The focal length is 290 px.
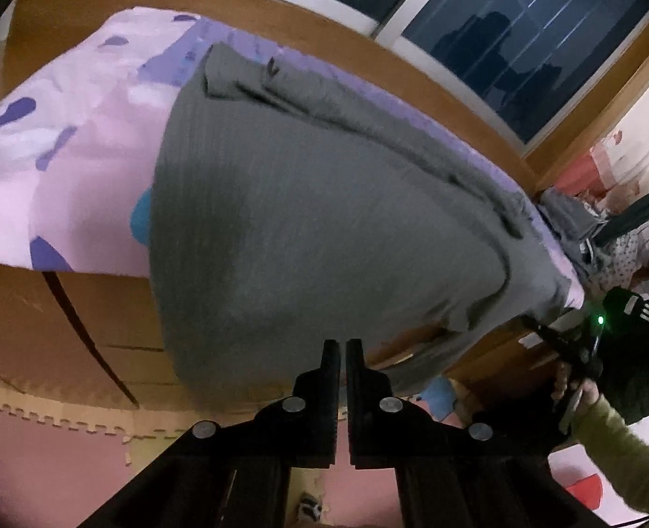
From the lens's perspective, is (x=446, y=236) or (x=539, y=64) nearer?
(x=446, y=236)

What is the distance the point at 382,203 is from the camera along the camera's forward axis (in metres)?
0.199

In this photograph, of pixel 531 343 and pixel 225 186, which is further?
pixel 531 343

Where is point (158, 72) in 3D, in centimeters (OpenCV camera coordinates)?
(-15.2, -17.3, 18.6)

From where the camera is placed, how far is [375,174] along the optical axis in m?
0.216

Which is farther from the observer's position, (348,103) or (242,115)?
(348,103)

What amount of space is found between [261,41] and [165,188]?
39.4 centimetres

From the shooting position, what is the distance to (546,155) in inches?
29.38

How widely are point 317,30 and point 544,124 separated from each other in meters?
0.851

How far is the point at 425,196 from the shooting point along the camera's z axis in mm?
243

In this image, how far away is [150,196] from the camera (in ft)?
0.422

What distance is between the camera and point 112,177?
0.376 feet

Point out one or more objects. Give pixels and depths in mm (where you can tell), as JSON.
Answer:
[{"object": "grey knit garment", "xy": [325, 220], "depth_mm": 175}, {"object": "lilac-sheeted bed", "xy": [78, 164]}]

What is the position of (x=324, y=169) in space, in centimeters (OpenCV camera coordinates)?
(0.0, -6.4, 18.7)

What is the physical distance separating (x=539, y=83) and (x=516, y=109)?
13.8cm

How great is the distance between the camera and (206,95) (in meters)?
0.174

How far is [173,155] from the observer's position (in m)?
0.134

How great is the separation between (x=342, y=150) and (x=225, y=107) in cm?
9.5
